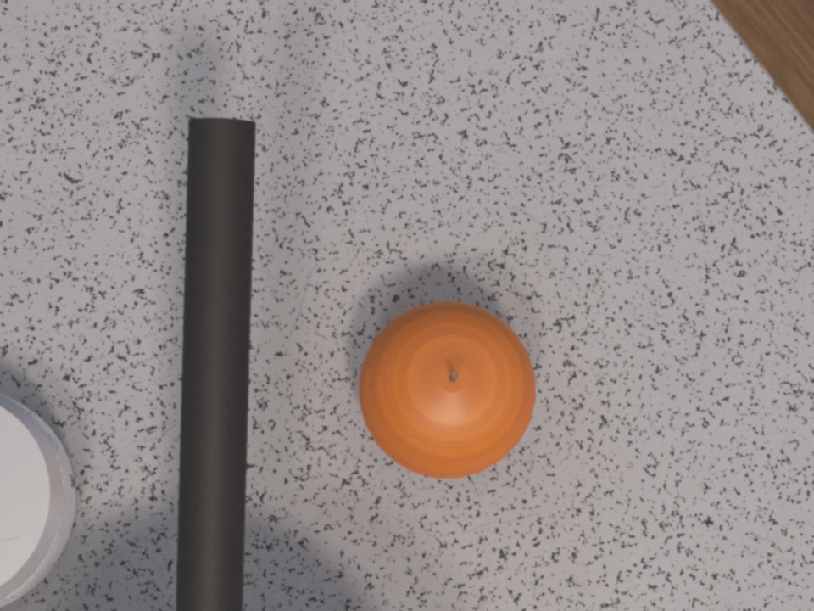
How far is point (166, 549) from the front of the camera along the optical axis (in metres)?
0.579

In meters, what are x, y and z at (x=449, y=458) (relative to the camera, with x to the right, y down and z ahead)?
(0.015, 0.055, 0.540)

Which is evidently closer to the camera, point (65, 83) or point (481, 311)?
point (481, 311)

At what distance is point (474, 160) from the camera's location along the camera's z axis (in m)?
0.611

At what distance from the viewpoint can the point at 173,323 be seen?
59.4 cm

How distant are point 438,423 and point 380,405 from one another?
2.3cm

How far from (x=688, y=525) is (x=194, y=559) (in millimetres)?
208

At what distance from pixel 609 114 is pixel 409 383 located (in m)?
0.157

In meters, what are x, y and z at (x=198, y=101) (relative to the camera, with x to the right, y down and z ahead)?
(-0.085, -0.083, 0.611)

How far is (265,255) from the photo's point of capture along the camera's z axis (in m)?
0.601

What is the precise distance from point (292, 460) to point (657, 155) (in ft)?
0.633

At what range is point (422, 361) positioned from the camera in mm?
536

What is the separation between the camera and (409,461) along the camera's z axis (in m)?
0.547

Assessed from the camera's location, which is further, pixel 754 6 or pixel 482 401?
pixel 754 6

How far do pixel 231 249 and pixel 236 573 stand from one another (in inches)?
4.12

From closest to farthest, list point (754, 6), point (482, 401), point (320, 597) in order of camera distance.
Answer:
1. point (482, 401)
2. point (320, 597)
3. point (754, 6)

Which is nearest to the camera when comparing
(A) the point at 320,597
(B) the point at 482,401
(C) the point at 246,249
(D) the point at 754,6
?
(C) the point at 246,249

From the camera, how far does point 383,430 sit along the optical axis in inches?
21.46

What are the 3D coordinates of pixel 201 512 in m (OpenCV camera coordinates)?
(-0.066, 0.066, 0.481)

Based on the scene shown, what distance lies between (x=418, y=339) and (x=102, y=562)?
0.502ft

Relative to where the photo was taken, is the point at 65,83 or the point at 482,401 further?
the point at 65,83

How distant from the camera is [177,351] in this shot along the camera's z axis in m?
0.593

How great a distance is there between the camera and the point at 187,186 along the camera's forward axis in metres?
0.487
